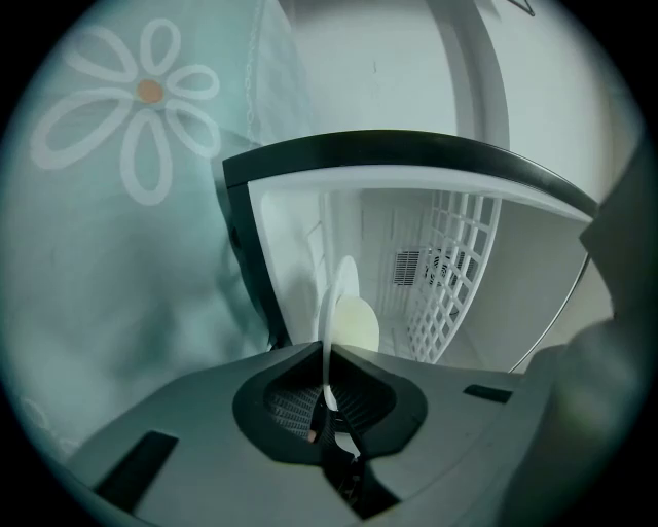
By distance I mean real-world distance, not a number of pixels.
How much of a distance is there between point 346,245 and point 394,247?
98 mm

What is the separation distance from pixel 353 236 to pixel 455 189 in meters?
0.24

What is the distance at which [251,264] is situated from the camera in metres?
0.13

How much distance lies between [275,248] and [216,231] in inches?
2.15

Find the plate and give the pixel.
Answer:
(336, 308)

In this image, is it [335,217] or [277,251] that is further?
[335,217]

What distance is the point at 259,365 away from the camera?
0.07m

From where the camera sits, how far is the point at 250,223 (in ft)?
0.35

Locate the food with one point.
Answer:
[355,328]

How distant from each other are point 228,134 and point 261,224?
10.7cm

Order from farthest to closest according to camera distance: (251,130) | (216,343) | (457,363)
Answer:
(457,363) → (251,130) → (216,343)

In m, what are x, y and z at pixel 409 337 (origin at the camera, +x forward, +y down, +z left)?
(0.331, 0.177, -0.196)

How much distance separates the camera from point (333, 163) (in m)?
0.08

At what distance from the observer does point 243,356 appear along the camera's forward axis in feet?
0.46

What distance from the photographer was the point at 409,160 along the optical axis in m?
0.07

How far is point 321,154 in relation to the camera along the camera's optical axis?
0.08 m

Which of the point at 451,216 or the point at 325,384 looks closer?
the point at 325,384

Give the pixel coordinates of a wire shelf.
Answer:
[446,269]

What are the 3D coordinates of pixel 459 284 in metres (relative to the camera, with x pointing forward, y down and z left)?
(0.163, 0.026, -0.166)

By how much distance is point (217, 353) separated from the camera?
0.11 m
